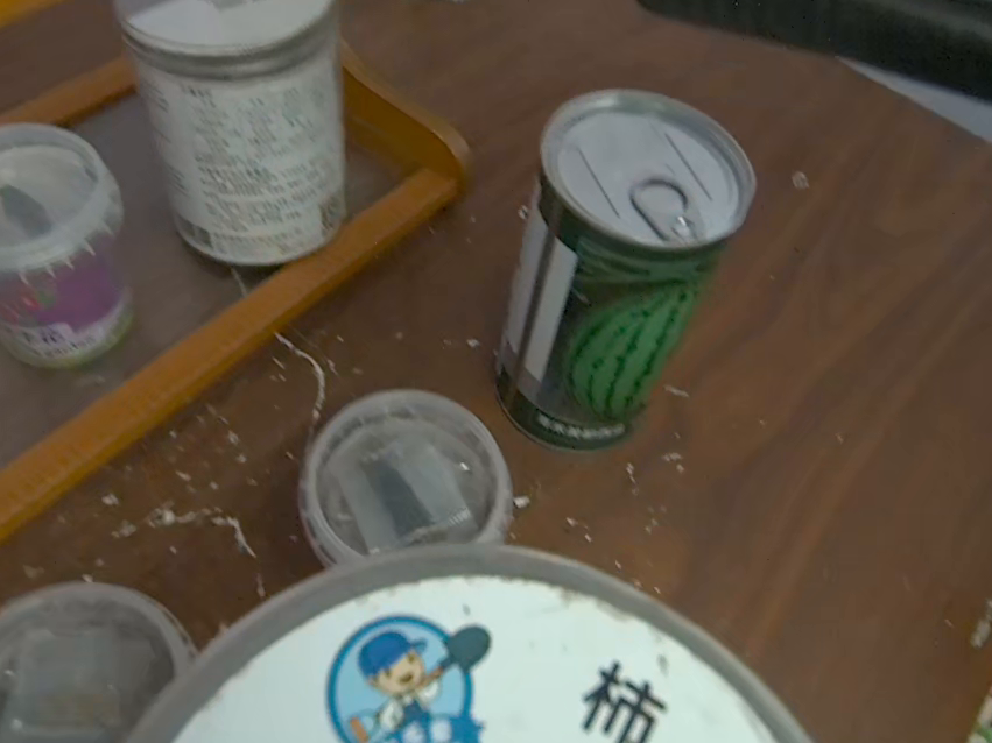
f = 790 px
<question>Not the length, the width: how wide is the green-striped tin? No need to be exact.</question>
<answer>64 millimeters</answer>
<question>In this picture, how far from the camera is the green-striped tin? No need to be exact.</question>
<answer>264 millimeters</answer>
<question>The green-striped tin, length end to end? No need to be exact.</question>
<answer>132 millimeters</answer>
